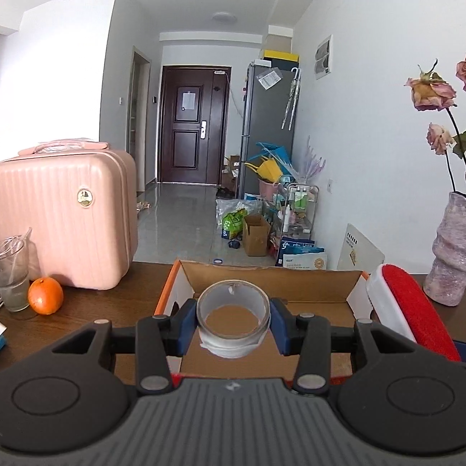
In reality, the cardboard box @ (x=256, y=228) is 22 cm wide.
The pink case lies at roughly 35 cm from the camera.
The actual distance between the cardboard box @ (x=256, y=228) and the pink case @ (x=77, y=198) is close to 191 cm.
